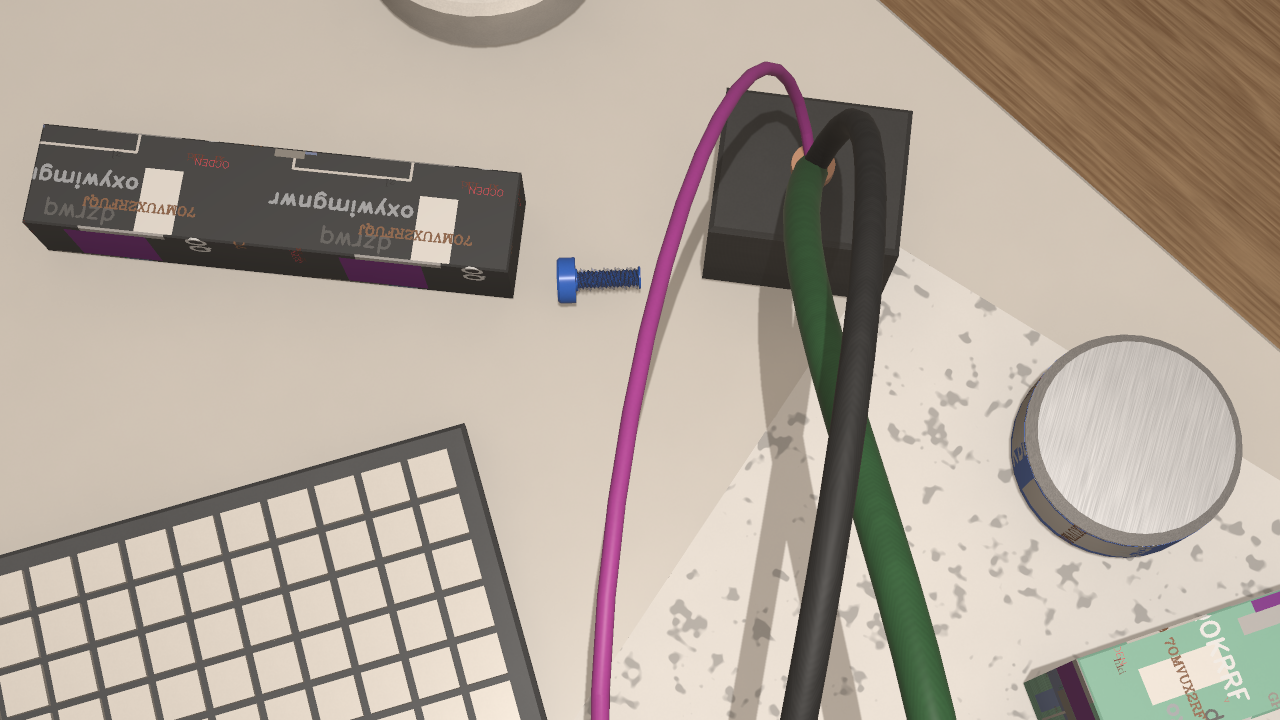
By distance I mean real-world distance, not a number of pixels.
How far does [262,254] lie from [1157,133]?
91.5 cm

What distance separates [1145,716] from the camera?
0.600m

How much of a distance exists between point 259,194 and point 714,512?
0.735 feet

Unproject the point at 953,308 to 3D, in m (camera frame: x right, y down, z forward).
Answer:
(0.131, -0.022, 0.730)

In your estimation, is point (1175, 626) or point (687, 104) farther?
point (687, 104)

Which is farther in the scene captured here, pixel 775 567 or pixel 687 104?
pixel 687 104

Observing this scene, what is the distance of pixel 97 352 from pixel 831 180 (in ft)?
1.014

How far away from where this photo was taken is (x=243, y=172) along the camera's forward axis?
0.707 metres

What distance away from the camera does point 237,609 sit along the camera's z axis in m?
0.680

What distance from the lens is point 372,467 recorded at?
696 millimetres

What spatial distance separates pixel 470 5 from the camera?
0.730 m

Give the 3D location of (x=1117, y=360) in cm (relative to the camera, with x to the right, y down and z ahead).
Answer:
(18.8, 0.0, 68.8)

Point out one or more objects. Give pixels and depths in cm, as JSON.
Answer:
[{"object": "can", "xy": [1126, 446], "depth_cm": 67.8}]

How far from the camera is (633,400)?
1.472 ft

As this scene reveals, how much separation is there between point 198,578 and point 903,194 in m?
0.313

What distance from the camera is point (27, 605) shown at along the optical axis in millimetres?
677

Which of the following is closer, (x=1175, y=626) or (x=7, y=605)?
(x=1175, y=626)

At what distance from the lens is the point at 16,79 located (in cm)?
75.6
